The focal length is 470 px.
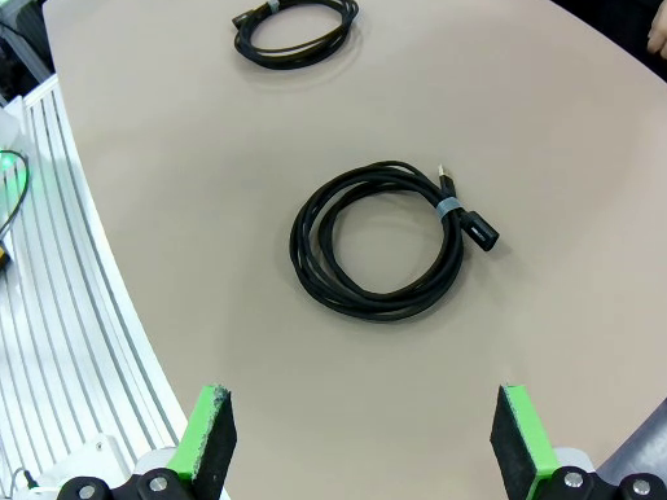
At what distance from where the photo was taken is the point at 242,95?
0.491m

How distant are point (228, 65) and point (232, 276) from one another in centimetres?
28.1

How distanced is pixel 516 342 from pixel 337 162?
0.222 meters

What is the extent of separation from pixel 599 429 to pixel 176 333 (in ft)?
1.120

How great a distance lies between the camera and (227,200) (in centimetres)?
42.7

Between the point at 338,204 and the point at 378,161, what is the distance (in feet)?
0.205

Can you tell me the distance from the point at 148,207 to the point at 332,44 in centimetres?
26.6

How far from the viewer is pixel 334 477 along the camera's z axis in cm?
30.2

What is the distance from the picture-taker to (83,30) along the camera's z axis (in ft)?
2.188

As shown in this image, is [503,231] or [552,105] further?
[552,105]

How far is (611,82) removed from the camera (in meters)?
0.423

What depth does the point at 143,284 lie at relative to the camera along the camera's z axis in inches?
15.83

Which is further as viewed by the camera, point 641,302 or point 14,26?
point 14,26

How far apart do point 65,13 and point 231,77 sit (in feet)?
1.757

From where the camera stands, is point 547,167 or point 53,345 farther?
point 53,345

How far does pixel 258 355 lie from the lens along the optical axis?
1.159ft

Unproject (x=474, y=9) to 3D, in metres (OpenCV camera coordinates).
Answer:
(0.169, -0.297, 0.505)

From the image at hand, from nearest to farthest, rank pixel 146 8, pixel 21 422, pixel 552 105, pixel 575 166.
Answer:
1. pixel 575 166
2. pixel 552 105
3. pixel 21 422
4. pixel 146 8

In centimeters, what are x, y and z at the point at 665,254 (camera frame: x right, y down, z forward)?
(28.3, -0.1, 33.1)

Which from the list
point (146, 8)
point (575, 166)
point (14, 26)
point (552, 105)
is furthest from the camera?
point (14, 26)

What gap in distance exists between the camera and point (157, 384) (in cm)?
51.0

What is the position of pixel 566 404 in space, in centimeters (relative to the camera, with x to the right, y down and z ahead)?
(16.8, 11.0, 29.6)

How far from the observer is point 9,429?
51.7 cm
